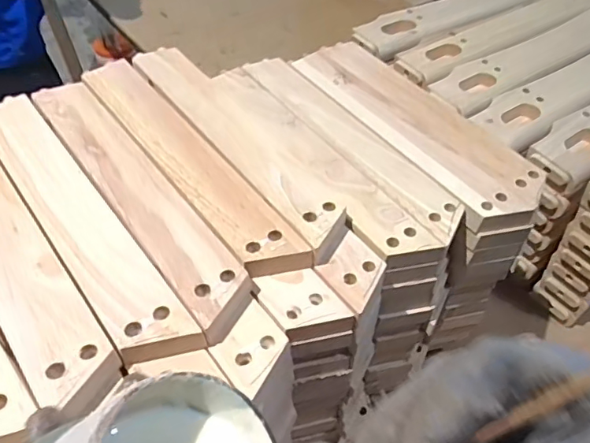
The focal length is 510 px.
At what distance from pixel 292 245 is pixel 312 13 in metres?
0.927

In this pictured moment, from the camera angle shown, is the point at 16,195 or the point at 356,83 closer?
the point at 16,195

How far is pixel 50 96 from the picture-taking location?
1.540 ft

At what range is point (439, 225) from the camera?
0.385 metres

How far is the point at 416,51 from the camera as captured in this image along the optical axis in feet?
2.231

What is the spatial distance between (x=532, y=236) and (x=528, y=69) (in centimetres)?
23.6

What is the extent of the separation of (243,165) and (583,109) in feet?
1.447

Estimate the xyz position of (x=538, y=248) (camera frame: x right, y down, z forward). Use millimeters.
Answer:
(300, 33, 593)

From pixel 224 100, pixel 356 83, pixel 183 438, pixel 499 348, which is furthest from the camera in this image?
pixel 356 83

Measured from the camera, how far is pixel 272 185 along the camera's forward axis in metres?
0.390

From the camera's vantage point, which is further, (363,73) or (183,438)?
(363,73)

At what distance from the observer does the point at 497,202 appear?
398mm

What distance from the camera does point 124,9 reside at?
3.819 ft

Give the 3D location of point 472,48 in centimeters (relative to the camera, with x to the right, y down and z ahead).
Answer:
(24.7, -24.0, 68.4)

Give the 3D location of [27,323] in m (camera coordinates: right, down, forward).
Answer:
(-0.156, 0.060, 0.318)

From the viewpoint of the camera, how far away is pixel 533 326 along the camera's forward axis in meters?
0.636

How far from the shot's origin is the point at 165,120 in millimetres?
445

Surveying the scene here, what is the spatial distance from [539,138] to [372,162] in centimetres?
25.2

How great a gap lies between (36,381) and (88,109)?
247mm

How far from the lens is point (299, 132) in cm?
46.1

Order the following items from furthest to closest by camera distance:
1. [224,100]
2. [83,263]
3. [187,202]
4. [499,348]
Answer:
[224,100] → [187,202] → [83,263] → [499,348]

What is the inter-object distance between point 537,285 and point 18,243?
0.572 meters

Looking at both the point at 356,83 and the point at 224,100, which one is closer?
the point at 224,100
